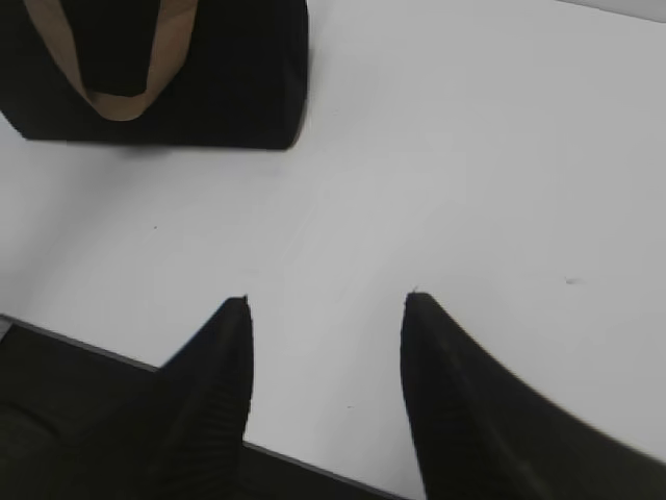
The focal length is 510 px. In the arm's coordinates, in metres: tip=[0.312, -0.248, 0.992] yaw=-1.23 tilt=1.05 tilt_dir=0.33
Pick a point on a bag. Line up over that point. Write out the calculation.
Bag: at (130, 72)
Going straight down, the gripper lands at: (319, 492)
Offset right in the picture: about -0.147 m
Offset up in the picture: about 0.285 m
Picture right, in the arm's axes = (cos(yaw), sin(yaw)) = (cos(-1.23), sin(-1.23)) = (0.334, -0.942)
Picture up, in the arm's axes = (-sin(yaw), cos(yaw)) = (0.942, 0.334)
Move = offset right * picture right + offset up * picture up = -0.147 * (0.334, -0.942) + 0.285 * (0.942, 0.334) = (0.219, 0.234) m
Target = tip + move = (0.312, -0.248) + (0.219, 0.234) = (0.531, -0.014) m
Distance to move = sqrt(0.219^2 + 0.234^2) = 0.320 m
Lined up to begin with (within 0.02 m)? 0.320 >= 0.02, so no
